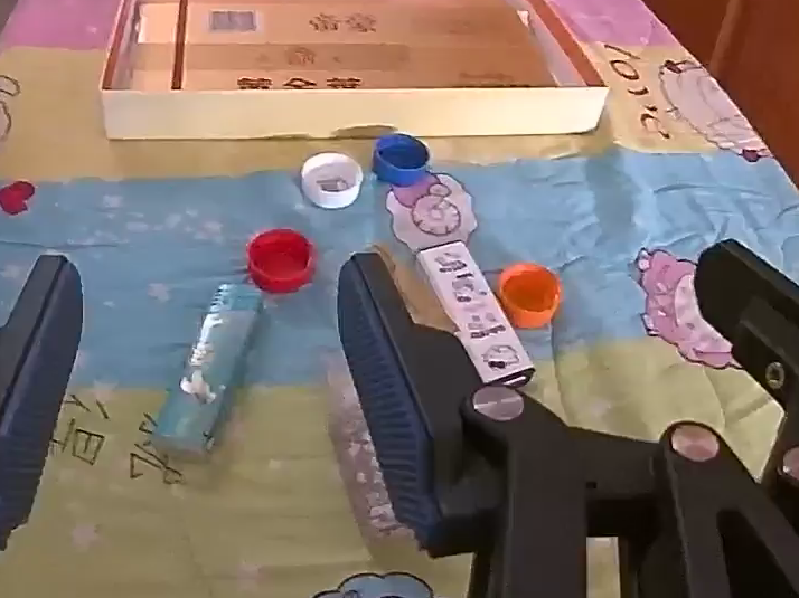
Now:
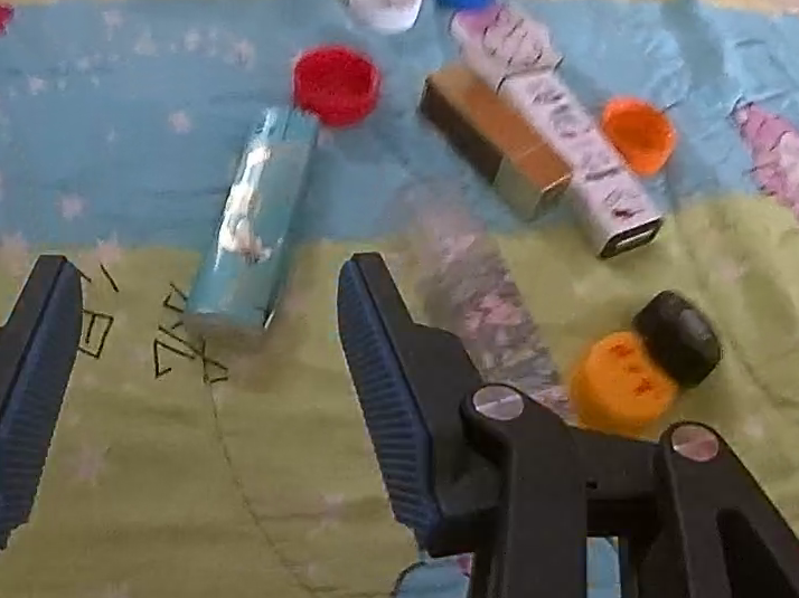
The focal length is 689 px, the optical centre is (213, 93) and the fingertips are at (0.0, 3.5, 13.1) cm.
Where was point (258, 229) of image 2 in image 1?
[208, 378]
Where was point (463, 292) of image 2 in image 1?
[350, 427]
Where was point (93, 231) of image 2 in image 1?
[91, 374]
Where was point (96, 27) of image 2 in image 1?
[99, 207]
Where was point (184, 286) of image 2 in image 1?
[154, 416]
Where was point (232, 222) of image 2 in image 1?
[190, 372]
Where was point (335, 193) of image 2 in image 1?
[270, 350]
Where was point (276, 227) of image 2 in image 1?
[221, 377]
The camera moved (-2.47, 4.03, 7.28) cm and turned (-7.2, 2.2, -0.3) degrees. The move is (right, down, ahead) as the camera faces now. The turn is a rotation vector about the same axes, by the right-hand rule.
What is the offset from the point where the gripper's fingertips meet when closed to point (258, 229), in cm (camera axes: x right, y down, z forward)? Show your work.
Same point in image 1: (208, 378)
Lens distortion: large, but it mostly cancels out here
Without the rotation = (208, 378) rotated by (7.2, -2.2, 0.3) degrees = (181, 281)
Shift in x = 181 − 258 = -77 px
Pixels from centre = 181 − 213 = -32 px
Depth = (focal length × move right − pixels from centre × move ahead) / shift = (689 × (-2.47) − (-32) × 7.28) / (-77) = (-1701.83 − (-232.96)) / (-77) = -1468.87 / (-77) = 19.1 cm
Right of the camera = (x − centre x) × depth / focal length = (258 − 213) × 19.1 / 689 = 1.2 cm
Down from the camera = (y − centre y) × depth / focal length = (229 − 93) × 19.1 / 689 = 3.8 cm
From the fingertips = (right, down, depth) − fingertips = (1.2, 3.8, 19.1) − (0.0, 3.5, 13.1) = (1.2, 0.3, 6.0) cm
Between the fingers? no
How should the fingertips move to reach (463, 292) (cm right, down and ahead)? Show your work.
Same point in image 1: (350, 427)
Lens distortion: large, but it mostly cancels out here
Without the rotation = (350, 427) rotated by (7.2, -2.2, 0.3) degrees = (315, 325)
Shift in x = 315 − 463 = -148 px
Pixels from centre = 315 − 213 = 102 px
Depth = (focal length × move right − pixels from centre × move ahead) / shift = (689 × (-2.47) − 102 × 7.28) / (-148) = (-1701.83 − 742.56) / (-148) = -2444.39 / (-148) = 16.5 cm
Right of the camera ≈ 6.5 cm
Down from the camera ≈ 5.2 cm
From the fingertips = (right, down, depth) − fingertips = (6.5, 5.2, 16.5) − (0.0, 3.5, 13.1) = (6.5, 1.7, 3.4) cm
Between the fingers? no
